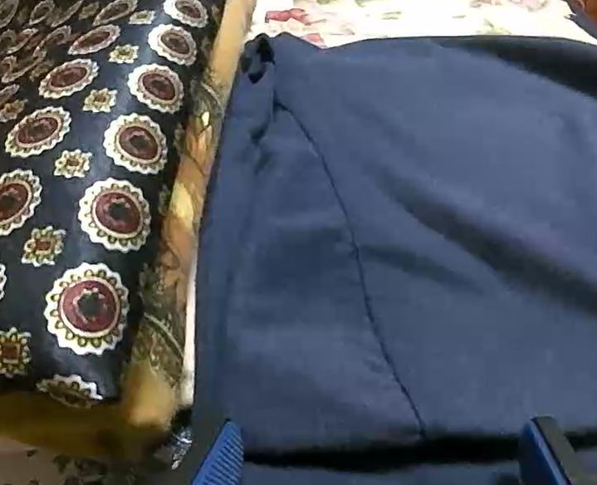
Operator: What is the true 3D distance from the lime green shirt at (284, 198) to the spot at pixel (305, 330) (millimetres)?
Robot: I don't see a lime green shirt.
Operator: Any idea how far the spot at pixel (317, 11) is from the spot at pixel (452, 226) (millimetres)?
Robot: Best guess: 986mm.
Operator: Find a folded dark patterned cloth and give the pixel.
Robot: (2, 175)
